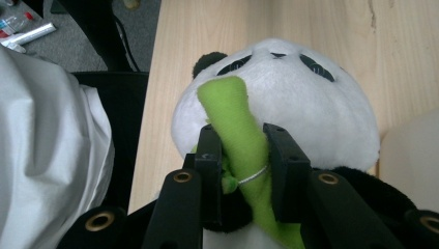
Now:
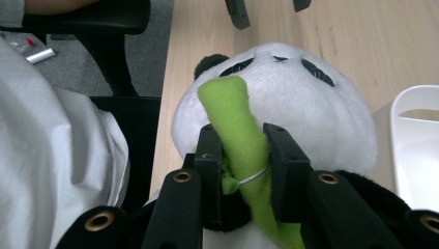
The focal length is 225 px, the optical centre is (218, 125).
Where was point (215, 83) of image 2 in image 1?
moved
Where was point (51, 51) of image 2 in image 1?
[50, 26]
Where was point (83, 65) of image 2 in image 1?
[85, 41]
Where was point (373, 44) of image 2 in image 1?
out of view
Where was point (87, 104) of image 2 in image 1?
[60, 75]
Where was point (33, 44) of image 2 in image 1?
[33, 18]
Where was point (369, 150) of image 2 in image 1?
moved
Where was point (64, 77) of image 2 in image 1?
[65, 54]
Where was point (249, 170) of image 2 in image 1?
moved
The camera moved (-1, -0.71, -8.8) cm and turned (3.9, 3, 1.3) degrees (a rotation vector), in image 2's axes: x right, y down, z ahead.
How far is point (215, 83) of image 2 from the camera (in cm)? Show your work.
Same point in image 1: it moved, so can't triangulate
Depth: about 9.9 cm
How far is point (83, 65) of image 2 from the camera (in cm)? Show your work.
Same point in image 1: (85, 41)
Lens distortion: small
Corrected for the turn = (85, 41) rotated by (-3.9, -3, -1.3) degrees = (70, 59)
Parallax in x = 70 - 83 = -13 px
Pixels from centre = 70 - 218 = -148 px
Depth = (focal length * move right - pixels from centre * move ahead) / parallax = (225 * (-1) - (-148) * (-8.8)) / (-13) = (-225 - 1302.4) / (-13) = -1527.4 / (-13) = 117.5 cm
